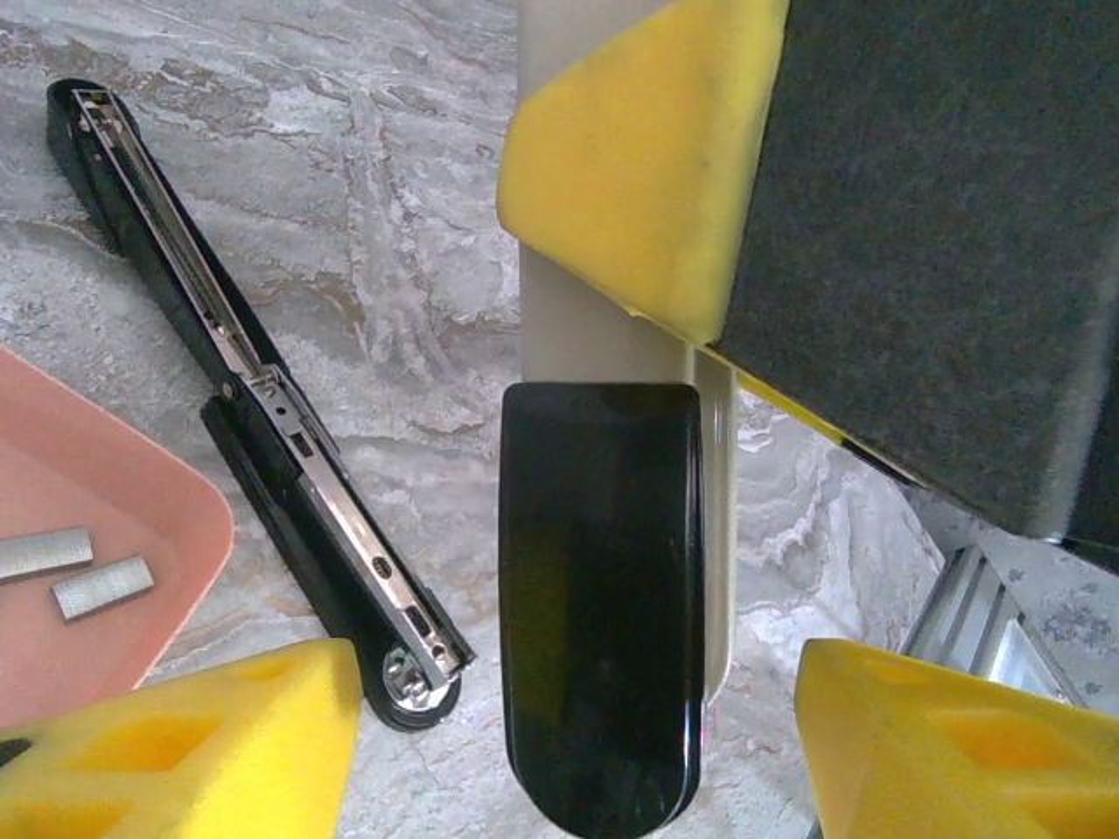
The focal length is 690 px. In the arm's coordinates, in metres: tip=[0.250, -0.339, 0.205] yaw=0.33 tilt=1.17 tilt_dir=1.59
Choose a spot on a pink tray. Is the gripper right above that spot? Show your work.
Pink tray: pixel (76, 467)
Spot straight below the gripper: (577, 678)
Offset right in the picture ≈ -0.080 m
Offset up in the picture ≈ 0.092 m
Picture right, in the arm's axes = (cos(yaw), sin(yaw)) = (cos(0.33), sin(0.33)) = (0.946, 0.324)
Picture up, in the arm's axes = (-sin(yaw), cos(yaw)) = (-0.324, 0.946)
Move = offset right × picture right + offset up × picture up = -0.080 × (0.946, 0.324) + 0.092 × (-0.324, 0.946) = (-0.105, 0.061) m
New position = tip + move = (0.250, -0.339) + (-0.105, 0.061) = (0.145, -0.278) m
Length of the move = √((-0.105)² + 0.061²) = 0.121 m
Lined up (within 0.02 m)? 0.121 ≥ 0.02, so no
